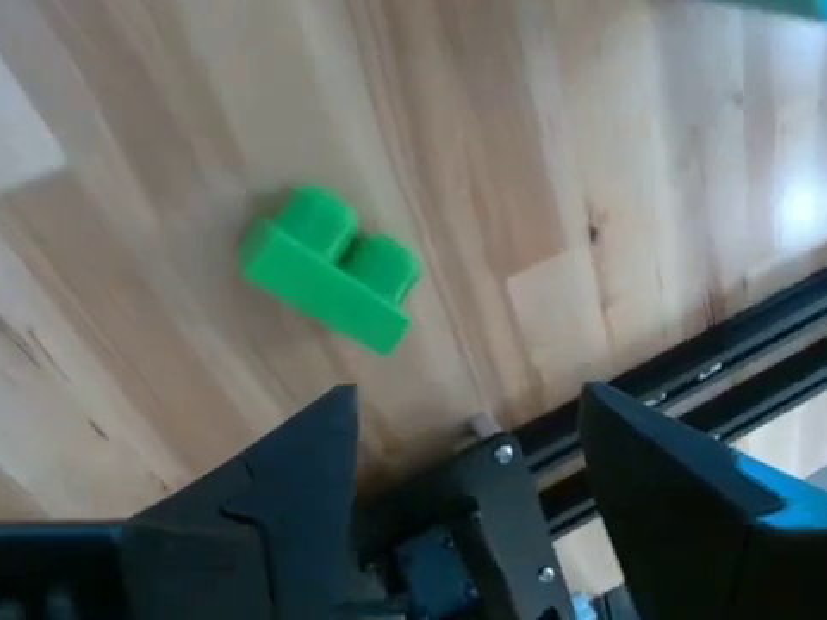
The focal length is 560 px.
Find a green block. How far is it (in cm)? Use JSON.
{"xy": [333, 269], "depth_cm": 19.4}
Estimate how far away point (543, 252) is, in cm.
25.9
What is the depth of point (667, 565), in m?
0.074
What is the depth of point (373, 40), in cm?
19.6
